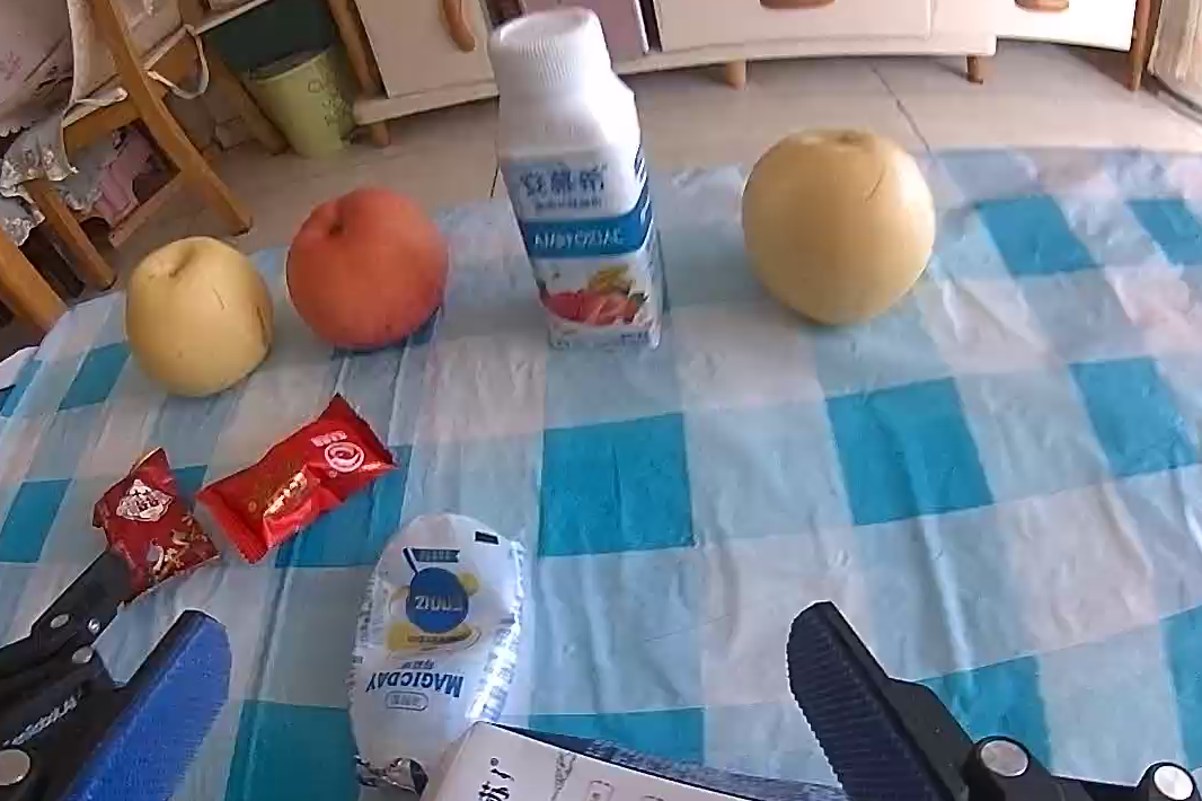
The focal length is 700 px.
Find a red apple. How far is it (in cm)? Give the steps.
Location: (369, 257)
Opposite edges: (298, 310), (435, 228)
Span in the image = √((435 − 298)² + (310 − 228)²) = 160 px
Real span ≈ 7.3 cm
Distance from the camera = focal length × real span ÷ span in the image = 700 × 7.3 ÷ 160 = 31.9 cm
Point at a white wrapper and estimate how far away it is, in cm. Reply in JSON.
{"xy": [438, 640], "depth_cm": 21.4}
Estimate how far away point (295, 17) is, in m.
1.23
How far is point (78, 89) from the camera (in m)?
1.05
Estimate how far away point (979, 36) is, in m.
0.99
